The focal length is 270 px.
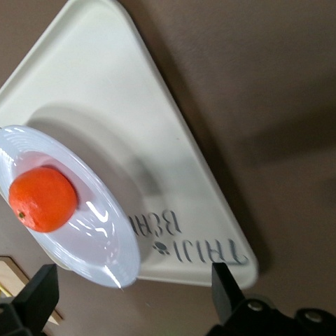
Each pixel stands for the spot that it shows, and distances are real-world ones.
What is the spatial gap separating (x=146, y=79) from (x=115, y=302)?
404 mm

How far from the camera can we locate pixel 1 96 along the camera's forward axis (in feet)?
0.923

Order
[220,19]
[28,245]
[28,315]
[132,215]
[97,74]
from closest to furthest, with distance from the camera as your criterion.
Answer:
[28,315] < [220,19] < [97,74] < [132,215] < [28,245]

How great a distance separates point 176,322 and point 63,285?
303 millimetres

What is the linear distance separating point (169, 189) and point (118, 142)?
61 millimetres

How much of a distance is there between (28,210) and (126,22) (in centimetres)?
19.7

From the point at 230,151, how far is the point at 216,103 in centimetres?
3.6

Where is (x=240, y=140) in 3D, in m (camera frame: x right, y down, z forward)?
(0.049, -0.018, 0.186)

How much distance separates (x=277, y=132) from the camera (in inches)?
6.71

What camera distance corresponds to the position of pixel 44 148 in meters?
0.250

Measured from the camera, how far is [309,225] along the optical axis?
194 mm

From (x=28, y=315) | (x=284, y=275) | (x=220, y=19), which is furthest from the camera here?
(x=284, y=275)

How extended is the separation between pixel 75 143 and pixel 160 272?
176mm

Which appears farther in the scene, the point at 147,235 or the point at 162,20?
the point at 147,235

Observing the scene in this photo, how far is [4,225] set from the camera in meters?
0.561

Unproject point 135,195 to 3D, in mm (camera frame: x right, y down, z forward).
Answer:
(-32, 27, 267)

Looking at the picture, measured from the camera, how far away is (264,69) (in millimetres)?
155

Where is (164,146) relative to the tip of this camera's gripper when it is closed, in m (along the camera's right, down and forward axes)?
(0.016, -0.078, 0.052)

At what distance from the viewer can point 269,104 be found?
164 millimetres

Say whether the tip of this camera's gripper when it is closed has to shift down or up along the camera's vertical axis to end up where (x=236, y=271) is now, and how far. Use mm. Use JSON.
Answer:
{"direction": "down", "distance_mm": 35}

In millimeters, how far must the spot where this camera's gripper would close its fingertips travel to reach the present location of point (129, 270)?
131

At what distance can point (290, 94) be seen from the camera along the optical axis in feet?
0.511

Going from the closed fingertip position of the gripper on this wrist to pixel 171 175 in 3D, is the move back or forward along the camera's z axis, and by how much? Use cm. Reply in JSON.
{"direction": "forward", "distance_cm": 6.5}

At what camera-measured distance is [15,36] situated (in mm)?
240

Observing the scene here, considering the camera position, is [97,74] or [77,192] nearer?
[97,74]

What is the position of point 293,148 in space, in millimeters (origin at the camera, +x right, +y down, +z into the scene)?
(77, -12, 171)
